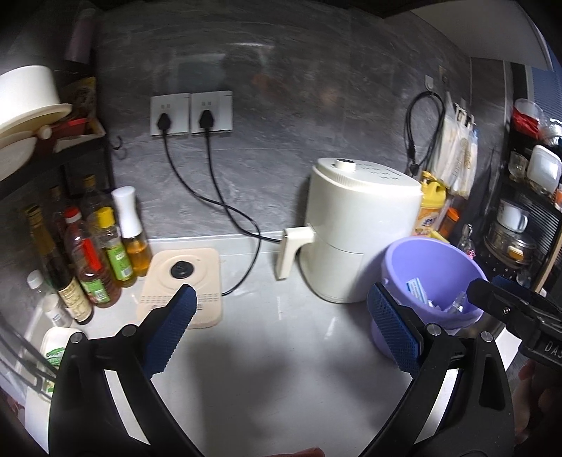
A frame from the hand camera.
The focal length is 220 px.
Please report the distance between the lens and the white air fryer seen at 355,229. 32.8 cm.
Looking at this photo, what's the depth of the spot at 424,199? 54.0 cm.
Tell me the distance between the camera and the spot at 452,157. 48.8 cm.
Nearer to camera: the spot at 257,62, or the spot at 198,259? The spot at 257,62.
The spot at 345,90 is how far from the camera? 41.9 cm.
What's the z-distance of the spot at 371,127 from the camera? 47.8 cm.
